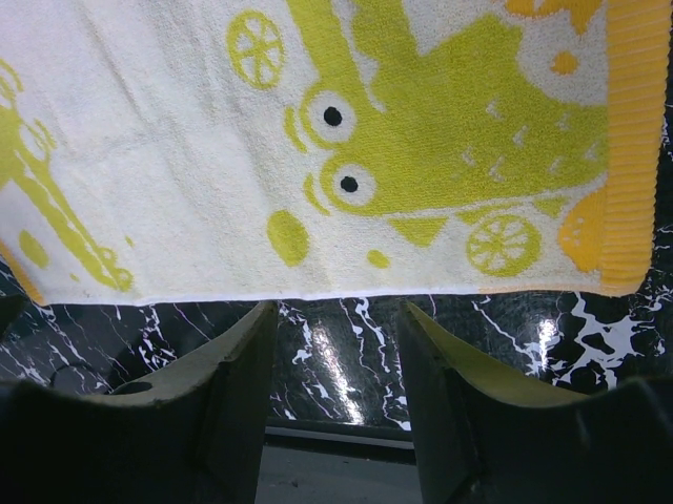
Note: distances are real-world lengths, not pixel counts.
line length the spot at pixel (x=70, y=478) to the spot at pixel (x=399, y=238) - 18.9 cm
the spot at pixel (x=551, y=379) z distance from camera - 24.3 cm
distance between the spot at pixel (x=551, y=379) and the spot at pixel (x=191, y=171) - 24.8 cm
